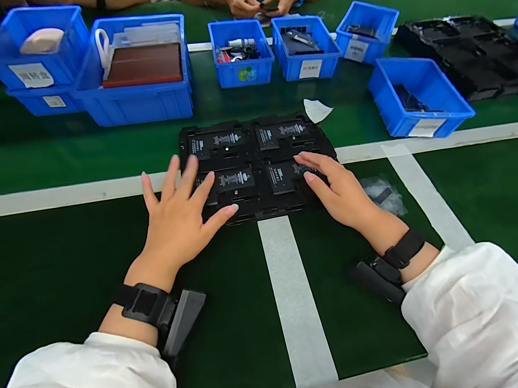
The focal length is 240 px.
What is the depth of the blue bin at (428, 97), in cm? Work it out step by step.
Edges: (377, 108), (473, 108)
Actual size: about 20.2 cm
Size in the image = 473 - 377 = 96 px
Depth = focal length * actual size / size in the image = 240 * 20.2 / 96 = 50.5 cm
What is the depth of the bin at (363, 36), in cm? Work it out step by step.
Edges: (373, 4), (355, 61)
Actual size: about 16.4 cm
Size in the image = sqrt((373 - 355)^2 + (61 - 4)^2) = 60 px
Depth = focal length * actual size / size in the image = 240 * 16.4 / 60 = 65.6 cm
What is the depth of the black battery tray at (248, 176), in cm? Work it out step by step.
Edges: (180, 168), (333, 146)
Actual size: about 27.6 cm
Size in the image = sqrt((333 - 180)^2 + (168 - 146)^2) = 155 px
Depth = focal length * actual size / size in the image = 240 * 27.6 / 155 = 42.7 cm
